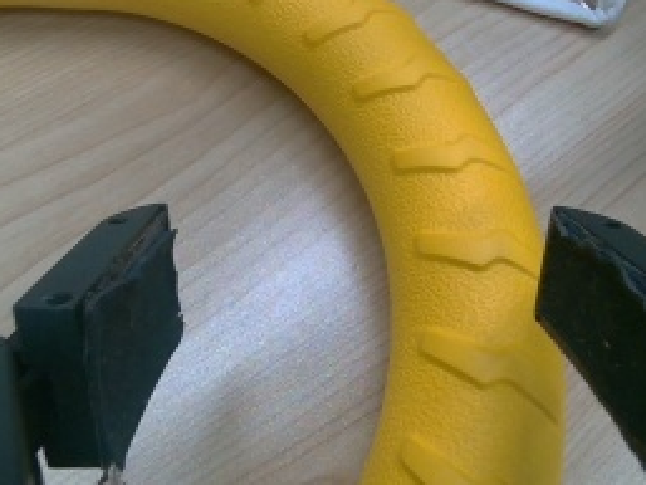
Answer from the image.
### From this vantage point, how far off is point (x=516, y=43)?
about 21.0 centimeters

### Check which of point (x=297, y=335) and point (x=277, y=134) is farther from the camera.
point (x=277, y=134)

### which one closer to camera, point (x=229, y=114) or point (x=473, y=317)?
point (x=473, y=317)

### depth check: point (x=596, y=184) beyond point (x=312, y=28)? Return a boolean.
true

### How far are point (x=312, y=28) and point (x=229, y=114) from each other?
about 4.5 centimeters

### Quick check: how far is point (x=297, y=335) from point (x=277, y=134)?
about 7.0 centimeters

